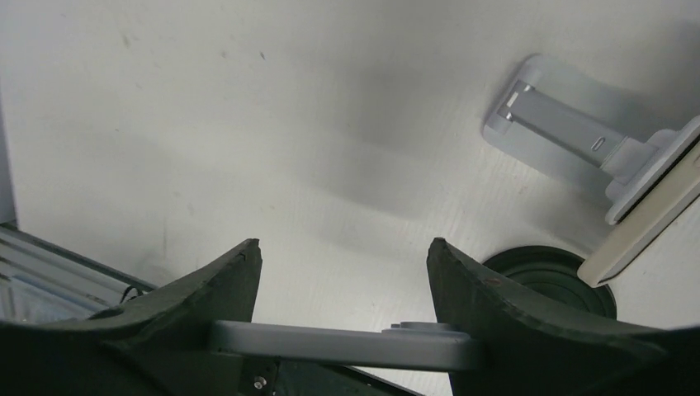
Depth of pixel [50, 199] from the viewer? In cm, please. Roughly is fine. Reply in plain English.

Pixel [50, 199] sits about 40 cm away.

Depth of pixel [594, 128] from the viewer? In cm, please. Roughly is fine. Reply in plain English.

Pixel [594, 128] sits about 20 cm away.

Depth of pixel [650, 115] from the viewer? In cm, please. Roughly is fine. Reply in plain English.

Pixel [650, 115] sits about 23 cm away.

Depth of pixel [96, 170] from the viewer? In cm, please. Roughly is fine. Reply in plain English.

Pixel [96, 170] sits about 37 cm away.

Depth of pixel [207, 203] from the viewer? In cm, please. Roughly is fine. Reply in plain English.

Pixel [207, 203] sits about 34 cm away.

